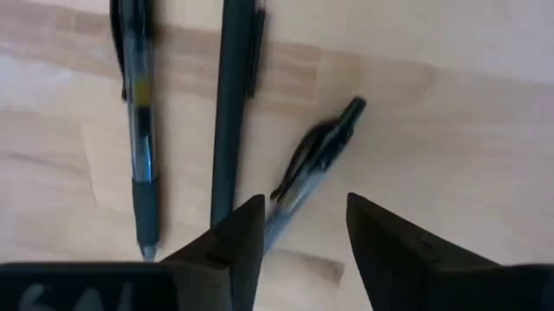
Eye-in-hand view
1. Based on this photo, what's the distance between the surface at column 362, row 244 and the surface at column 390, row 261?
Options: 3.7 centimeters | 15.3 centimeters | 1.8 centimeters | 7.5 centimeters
1.8 centimeters
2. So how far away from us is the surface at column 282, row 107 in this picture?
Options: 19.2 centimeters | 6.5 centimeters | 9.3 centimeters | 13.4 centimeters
9.3 centimeters
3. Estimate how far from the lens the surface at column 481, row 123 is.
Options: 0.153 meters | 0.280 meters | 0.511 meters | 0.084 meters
0.084 meters
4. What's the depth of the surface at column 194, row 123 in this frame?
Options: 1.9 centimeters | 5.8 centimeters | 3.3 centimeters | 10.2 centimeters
10.2 centimeters
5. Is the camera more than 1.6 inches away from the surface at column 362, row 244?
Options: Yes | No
Yes
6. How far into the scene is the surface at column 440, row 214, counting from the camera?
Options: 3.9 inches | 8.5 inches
3.9 inches
